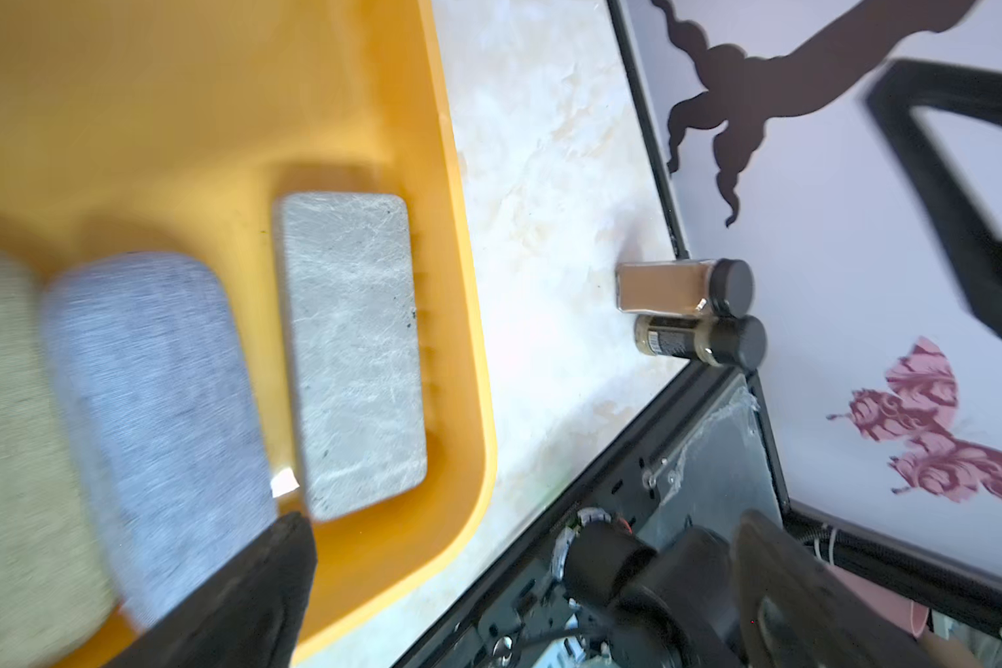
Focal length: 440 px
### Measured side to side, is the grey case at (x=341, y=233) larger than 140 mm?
no

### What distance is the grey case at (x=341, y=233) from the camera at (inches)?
about 9.4 in

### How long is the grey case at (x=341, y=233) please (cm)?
about 16.5 cm

